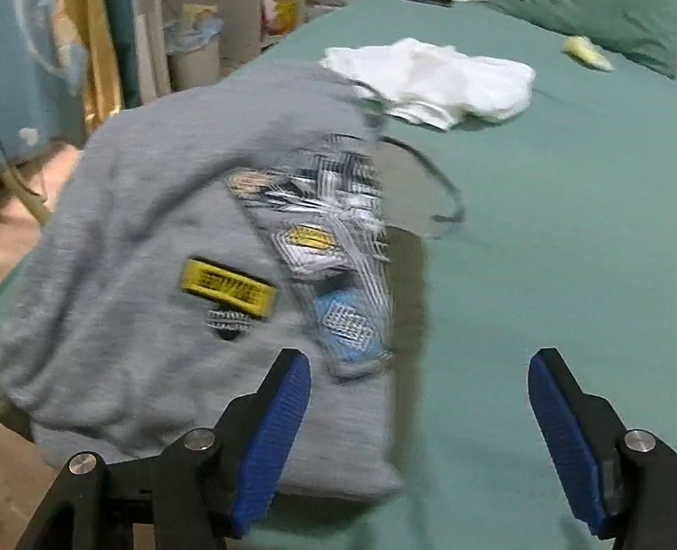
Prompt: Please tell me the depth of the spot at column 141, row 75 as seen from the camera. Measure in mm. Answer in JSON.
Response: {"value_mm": 1281}

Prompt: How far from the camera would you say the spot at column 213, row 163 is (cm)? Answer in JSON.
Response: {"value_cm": 24.1}

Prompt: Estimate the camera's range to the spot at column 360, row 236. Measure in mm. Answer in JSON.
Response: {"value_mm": 225}

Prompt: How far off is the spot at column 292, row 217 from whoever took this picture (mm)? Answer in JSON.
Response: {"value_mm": 218}

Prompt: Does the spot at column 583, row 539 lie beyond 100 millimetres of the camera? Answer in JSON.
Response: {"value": true}

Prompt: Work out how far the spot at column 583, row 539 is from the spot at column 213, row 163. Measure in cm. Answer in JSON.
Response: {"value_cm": 34.4}

